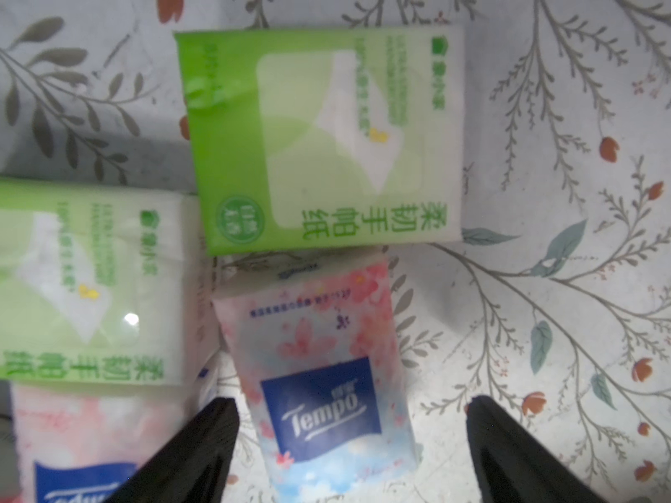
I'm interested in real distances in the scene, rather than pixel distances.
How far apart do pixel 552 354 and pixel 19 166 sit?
21.2cm

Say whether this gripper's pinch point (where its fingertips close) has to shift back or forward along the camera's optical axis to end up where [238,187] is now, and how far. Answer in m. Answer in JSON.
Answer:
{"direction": "back", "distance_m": 0.021}

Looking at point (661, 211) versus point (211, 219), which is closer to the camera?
point (211, 219)

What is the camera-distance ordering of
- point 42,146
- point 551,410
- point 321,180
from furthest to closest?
1. point 551,410
2. point 42,146
3. point 321,180

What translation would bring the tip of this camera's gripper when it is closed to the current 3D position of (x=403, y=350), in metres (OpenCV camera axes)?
(0.024, -0.012, 0.021)

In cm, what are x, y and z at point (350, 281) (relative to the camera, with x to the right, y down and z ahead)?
(0.4, 0.8, 8.0)

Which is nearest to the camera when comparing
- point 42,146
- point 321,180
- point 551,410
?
point 321,180

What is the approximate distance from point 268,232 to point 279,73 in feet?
0.120

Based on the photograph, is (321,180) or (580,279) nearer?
(321,180)

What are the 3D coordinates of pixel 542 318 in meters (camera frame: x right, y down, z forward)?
(0.088, 0.027, 0.116)

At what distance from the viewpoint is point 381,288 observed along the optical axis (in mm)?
82

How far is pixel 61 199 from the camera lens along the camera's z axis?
7.2cm

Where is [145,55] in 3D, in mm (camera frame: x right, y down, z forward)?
(-60, -58, 92)

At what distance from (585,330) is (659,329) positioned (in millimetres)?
36

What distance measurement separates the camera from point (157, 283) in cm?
7.7

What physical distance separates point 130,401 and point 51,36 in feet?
0.349

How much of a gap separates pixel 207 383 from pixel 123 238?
5.3 cm

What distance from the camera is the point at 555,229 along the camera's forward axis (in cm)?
10.9

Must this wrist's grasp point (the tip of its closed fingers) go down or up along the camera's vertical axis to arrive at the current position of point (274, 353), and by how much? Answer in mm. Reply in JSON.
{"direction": "up", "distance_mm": 23}

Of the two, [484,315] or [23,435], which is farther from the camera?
[484,315]

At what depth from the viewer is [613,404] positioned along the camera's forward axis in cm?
12.6

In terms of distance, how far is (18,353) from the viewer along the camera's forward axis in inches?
3.08

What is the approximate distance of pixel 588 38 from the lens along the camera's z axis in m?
0.096

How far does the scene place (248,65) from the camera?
0.069 metres

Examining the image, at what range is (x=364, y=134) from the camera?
0.237 feet

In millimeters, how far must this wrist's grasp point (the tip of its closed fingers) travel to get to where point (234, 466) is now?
66
